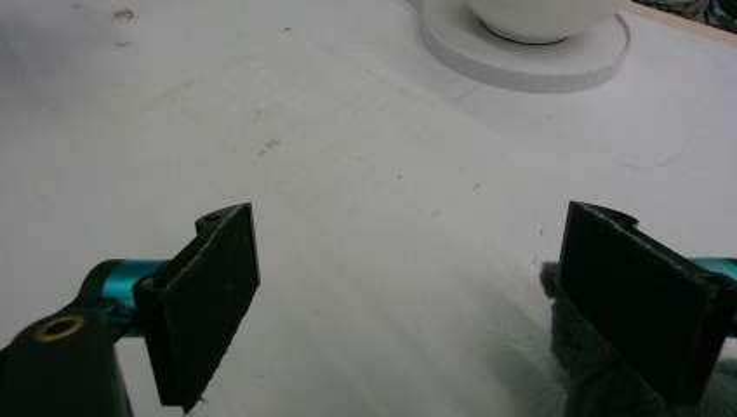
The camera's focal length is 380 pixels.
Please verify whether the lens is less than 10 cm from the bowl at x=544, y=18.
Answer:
no
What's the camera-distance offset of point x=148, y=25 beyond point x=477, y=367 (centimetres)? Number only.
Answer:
17.8
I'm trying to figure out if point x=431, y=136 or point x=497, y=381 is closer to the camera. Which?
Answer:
point x=497, y=381
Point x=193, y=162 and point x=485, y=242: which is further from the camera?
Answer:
point x=193, y=162
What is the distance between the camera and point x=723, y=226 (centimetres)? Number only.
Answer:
20.1
